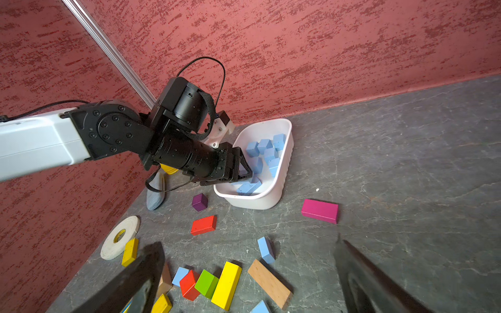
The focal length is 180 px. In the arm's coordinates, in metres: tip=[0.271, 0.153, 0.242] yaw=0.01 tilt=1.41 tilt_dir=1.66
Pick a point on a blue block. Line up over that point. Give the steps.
Blue block: pixel (265, 247)
Where the gripper would land: below the image
Gap right in the image ≈ -0.065 m
Gap up in the image ≈ 0.108 m
Image right, in the arm's axes = (cos(yaw), sin(yaw)) = (cos(0.01), sin(0.01)) = (1.000, 0.010)
Image up, in the arm's axes = (-sin(yaw), cos(yaw)) = (-0.010, 1.000)
Move = gap right * image right + gap up * image up = -0.065 * (1.000, 0.010) + 0.108 * (-0.010, 1.000) = (-0.066, 0.107) m
Goal = tip + move = (0.271, 0.153) + (-0.066, 0.107) = (0.205, 0.260) m
Distance to move = sqrt((-0.066)^2 + 0.107^2) = 0.126 m
Lined up to begin with (within 0.02 m)? 0.126 >= 0.02, so no
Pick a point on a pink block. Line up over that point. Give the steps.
Pink block: pixel (319, 210)
Where the gripper would land: below the image
Gap right in the image ≈ 0.040 m
Gap up in the image ≈ 0.154 m
Image right, in the arm's axes = (cos(yaw), sin(yaw)) = (cos(0.01), sin(0.01)) = (1.000, 0.010)
Image up, in the arm's axes = (-sin(yaw), cos(yaw)) = (-0.010, 1.000)
Move = gap right * image right + gap up * image up = 0.040 * (1.000, 0.010) + 0.154 * (-0.010, 1.000) = (0.038, 0.154) m
Goal = tip + move = (0.271, 0.153) + (0.038, 0.154) = (0.309, 0.307) m
Distance to move = sqrt(0.038^2 + 0.154^2) = 0.159 m
Lined up to begin with (within 0.02 m)? 0.159 >= 0.02, so no
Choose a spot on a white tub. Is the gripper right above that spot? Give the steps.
White tub: pixel (267, 196)
Where the gripper would land: below the image
Gap right in the image ≈ -0.044 m
Gap up in the image ≈ 0.187 m
Image right, in the arm's axes = (cos(yaw), sin(yaw)) = (cos(0.01), sin(0.01)) = (1.000, 0.010)
Image up, in the arm's axes = (-sin(yaw), cos(yaw)) = (-0.010, 1.000)
Move = gap right * image right + gap up * image up = -0.044 * (1.000, 0.010) + 0.187 * (-0.010, 1.000) = (-0.046, 0.187) m
Goal = tip + move = (0.271, 0.153) + (-0.046, 0.187) = (0.225, 0.340) m
Distance to move = sqrt((-0.046)^2 + 0.187^2) = 0.193 m
Lined up (within 0.02 m)? 0.193 >= 0.02, so no
